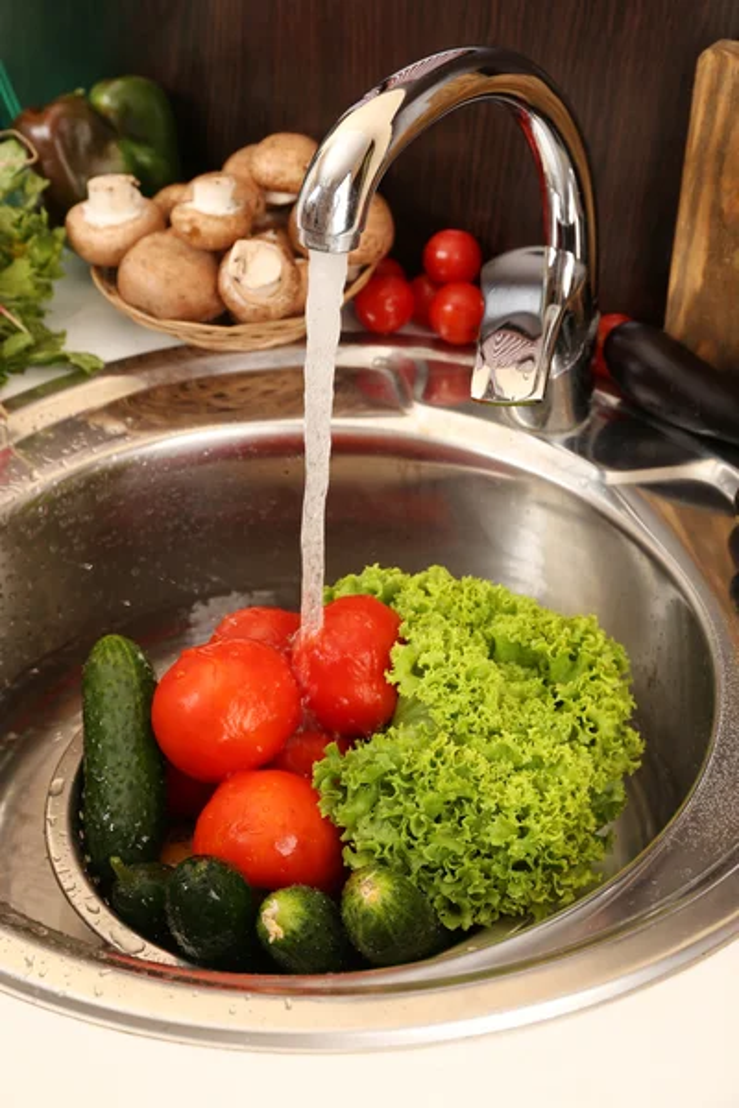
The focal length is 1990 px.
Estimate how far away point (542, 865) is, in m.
0.983
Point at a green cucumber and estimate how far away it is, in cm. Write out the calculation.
Position in the image: (121, 758)
Edge pixels: (111, 879), (117, 636)
Span in pixels = √((117 - 111)² + (879 - 636)²) = 243 px
Real span ≈ 12.7 cm
Depth = focal length × real span / span in pixels = 1990 × 12.7 / 243 = 104.0 cm
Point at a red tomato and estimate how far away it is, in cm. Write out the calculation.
Position in the image: (270, 831)
Edge pixels: (209, 802), (342, 867)
Span in pixels = √((342 - 209)² + (867 - 802)²) = 148 px
Real span ≈ 7.4 cm
Depth = focal length × real span / span in pixels = 1990 × 7.4 / 148 = 99.5 cm
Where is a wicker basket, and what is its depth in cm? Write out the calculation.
Position in the image: (218, 329)
Edge pixels: (104, 296), (348, 300)
Span in pixels = √((348 - 104)² + (300 - 296)²) = 244 px
Real span ≈ 15.1 cm
Depth = focal length × real span / span in pixels = 1990 × 15.1 / 244 = 123.2 cm
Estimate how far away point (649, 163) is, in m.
1.203
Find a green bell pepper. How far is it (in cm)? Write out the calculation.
Position in the image: (102, 139)
Edge pixels: (37, 152), (174, 124)
Span in pixels = √((174 - 37)² + (152 - 124)²) = 140 px
Real span ≈ 9.2 cm
Depth = focal length × real span / span in pixels = 1990 × 9.2 / 140 = 130.8 cm
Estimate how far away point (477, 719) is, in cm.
99.9
